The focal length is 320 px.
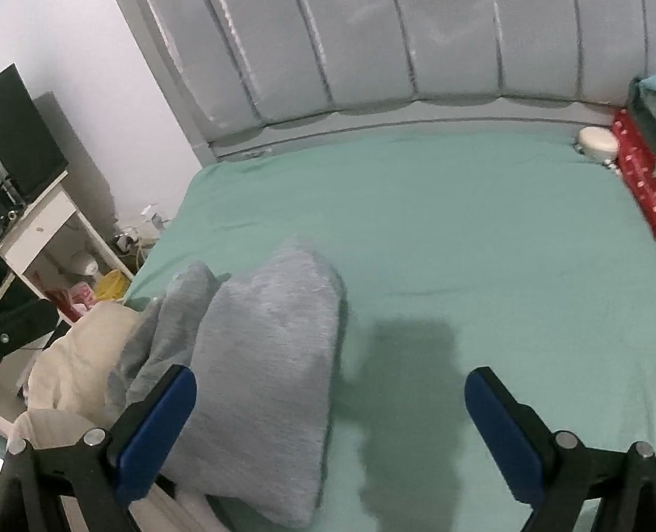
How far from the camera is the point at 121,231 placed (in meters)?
1.103

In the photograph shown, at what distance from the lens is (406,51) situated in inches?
18.45

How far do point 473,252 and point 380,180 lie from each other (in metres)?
0.212

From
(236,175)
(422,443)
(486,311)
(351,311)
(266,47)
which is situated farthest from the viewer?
(236,175)

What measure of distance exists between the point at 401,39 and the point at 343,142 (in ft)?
0.820

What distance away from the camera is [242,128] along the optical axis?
0.669 m

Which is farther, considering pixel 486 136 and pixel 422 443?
pixel 486 136

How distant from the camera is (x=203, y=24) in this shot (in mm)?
483

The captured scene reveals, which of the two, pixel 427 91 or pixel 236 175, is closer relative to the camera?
pixel 427 91

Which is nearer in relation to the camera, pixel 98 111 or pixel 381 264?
pixel 381 264

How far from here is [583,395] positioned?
22.0 centimetres

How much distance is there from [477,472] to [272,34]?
705 mm

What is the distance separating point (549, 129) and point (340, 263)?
0.500 metres

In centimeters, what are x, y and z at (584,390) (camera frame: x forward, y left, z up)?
(22.3, -24.8, -11.6)

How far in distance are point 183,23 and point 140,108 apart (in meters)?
0.312

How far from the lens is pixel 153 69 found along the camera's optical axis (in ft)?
1.884

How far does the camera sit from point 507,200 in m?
0.413

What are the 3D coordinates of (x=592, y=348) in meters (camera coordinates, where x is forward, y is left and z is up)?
(0.245, -0.272, -0.081)

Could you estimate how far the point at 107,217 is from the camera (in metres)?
1.111

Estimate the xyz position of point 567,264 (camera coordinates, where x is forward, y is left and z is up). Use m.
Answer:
(0.317, -0.290, 0.004)

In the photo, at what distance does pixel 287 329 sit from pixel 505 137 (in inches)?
20.90

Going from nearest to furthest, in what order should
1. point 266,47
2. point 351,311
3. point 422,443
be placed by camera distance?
point 422,443, point 351,311, point 266,47

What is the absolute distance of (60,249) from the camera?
0.973m
